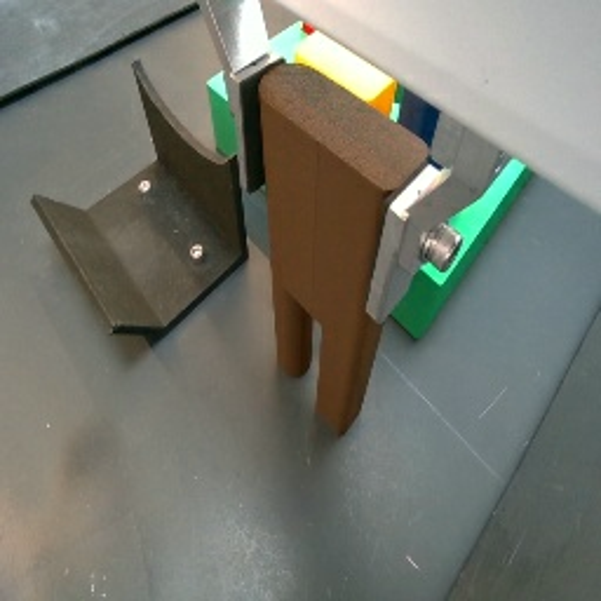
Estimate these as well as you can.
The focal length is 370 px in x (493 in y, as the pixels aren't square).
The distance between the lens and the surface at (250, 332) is 10.4 in.
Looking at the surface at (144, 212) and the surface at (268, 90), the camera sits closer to the surface at (268, 90).
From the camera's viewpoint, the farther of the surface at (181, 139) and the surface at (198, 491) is the surface at (181, 139).
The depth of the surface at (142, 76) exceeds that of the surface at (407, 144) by 6.3 in.
